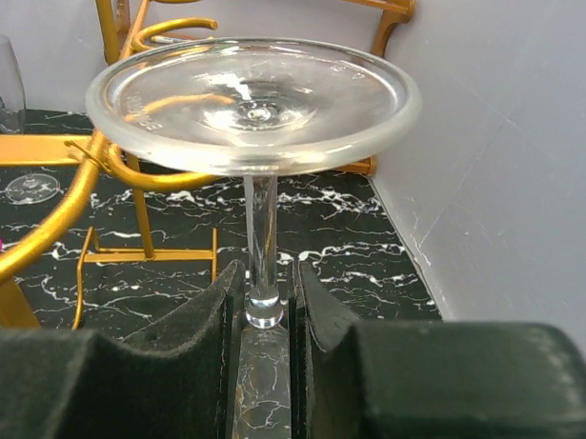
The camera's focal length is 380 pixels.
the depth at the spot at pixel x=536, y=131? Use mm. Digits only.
413
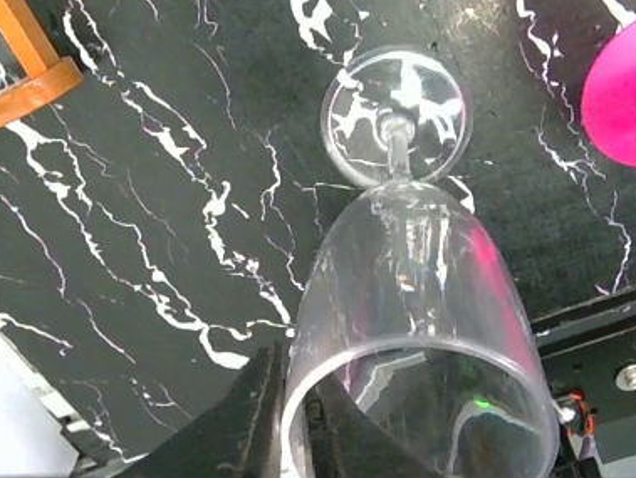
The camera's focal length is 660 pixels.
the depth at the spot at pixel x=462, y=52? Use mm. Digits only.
297
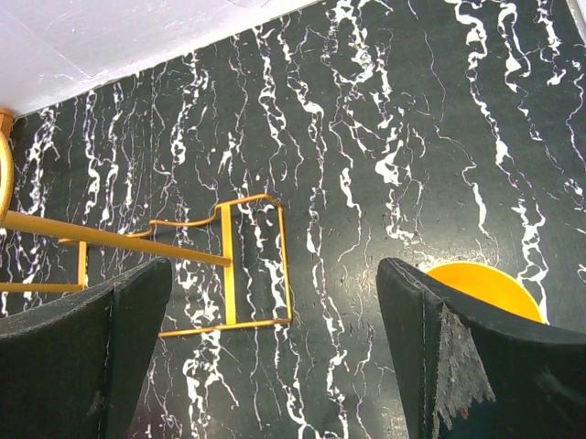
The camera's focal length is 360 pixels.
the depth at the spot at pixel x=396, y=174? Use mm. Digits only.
434
